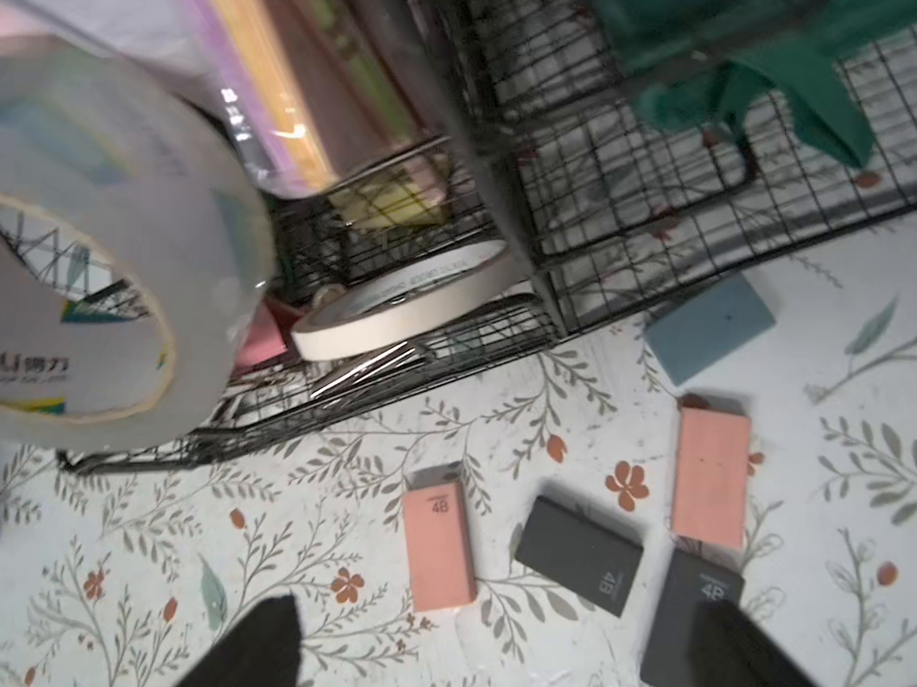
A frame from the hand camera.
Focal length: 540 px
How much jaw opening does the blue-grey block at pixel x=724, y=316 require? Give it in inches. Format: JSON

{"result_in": 1.0}

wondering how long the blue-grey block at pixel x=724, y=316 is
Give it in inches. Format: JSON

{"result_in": 1.8}

